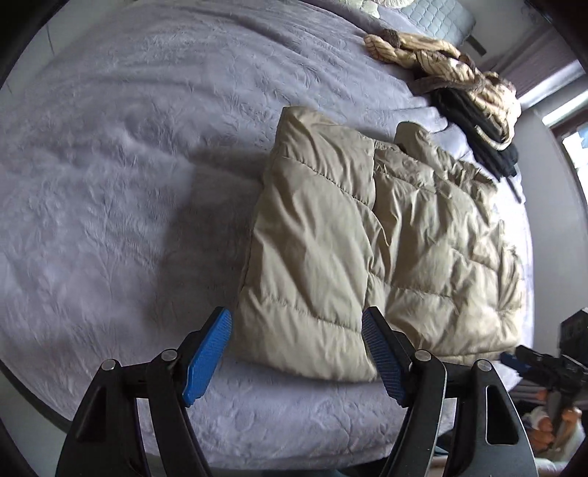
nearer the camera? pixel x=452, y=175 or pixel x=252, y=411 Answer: Pixel x=252, y=411 sits closer.
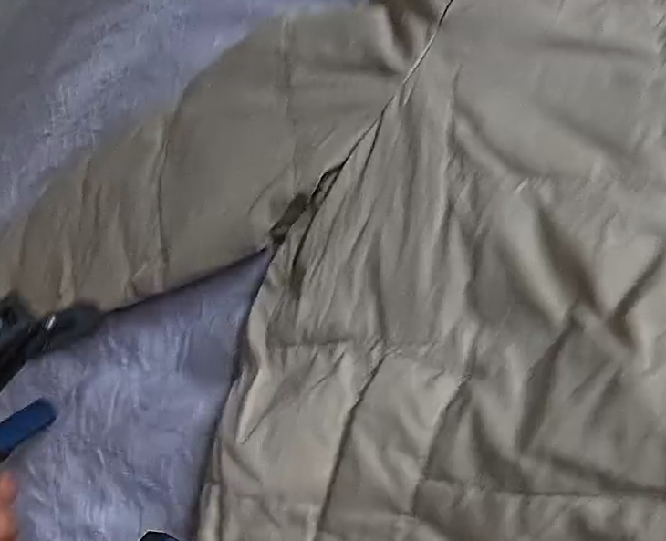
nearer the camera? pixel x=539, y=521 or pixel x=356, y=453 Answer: Pixel x=539, y=521 sits closer.
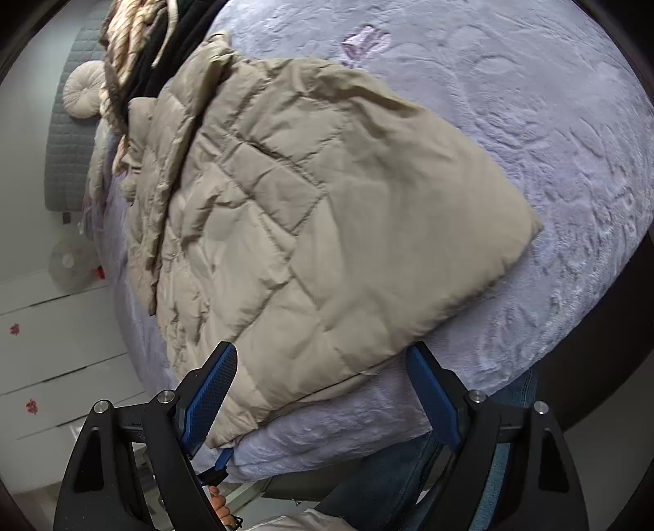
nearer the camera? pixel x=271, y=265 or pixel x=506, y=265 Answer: Pixel x=506, y=265 sits closer.
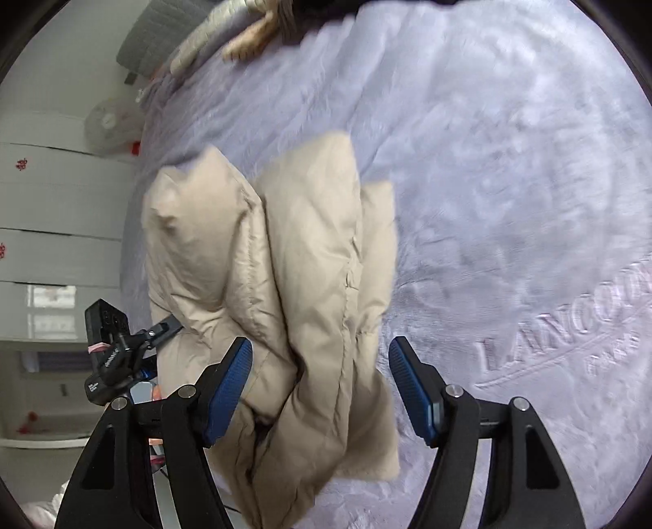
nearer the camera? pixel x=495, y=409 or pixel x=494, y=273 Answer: Pixel x=495, y=409 sits closer.
